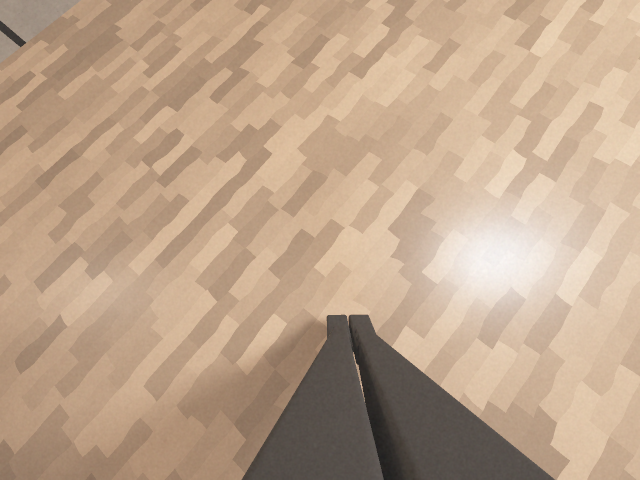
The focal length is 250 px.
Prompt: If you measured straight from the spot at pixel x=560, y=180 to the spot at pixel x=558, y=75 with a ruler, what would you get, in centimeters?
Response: Around 7.3 centimeters.

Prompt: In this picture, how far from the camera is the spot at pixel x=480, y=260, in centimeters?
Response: I'd say 13.3 centimeters.

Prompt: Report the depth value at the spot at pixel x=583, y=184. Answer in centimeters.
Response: Around 14.0 centimeters.

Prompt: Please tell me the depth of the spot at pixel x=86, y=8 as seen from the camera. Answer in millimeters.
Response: Roughly 203 millimeters.

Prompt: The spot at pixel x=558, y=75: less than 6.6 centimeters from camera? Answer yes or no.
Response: No

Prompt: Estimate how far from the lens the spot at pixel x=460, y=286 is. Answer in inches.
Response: Maybe 5.1 inches.

